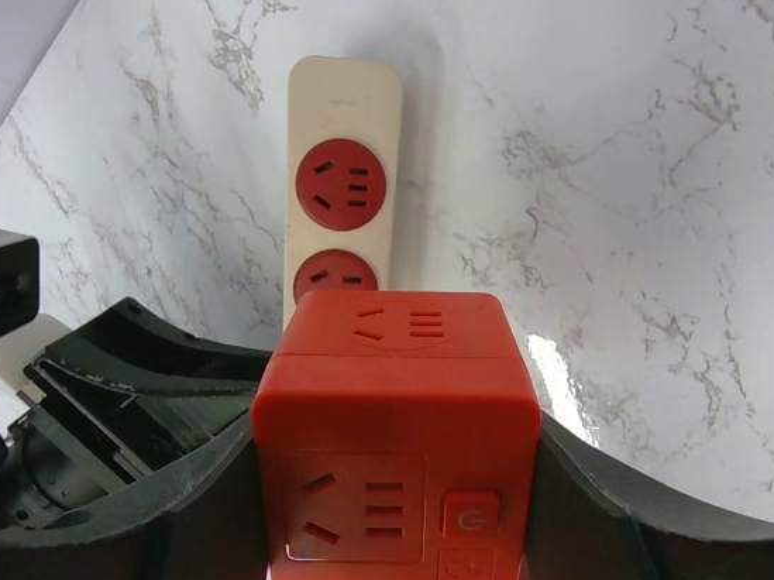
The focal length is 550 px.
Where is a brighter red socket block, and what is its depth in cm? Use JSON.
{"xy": [396, 414], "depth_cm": 10.8}
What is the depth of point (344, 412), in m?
0.109
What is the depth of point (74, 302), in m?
0.451
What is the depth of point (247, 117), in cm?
29.7
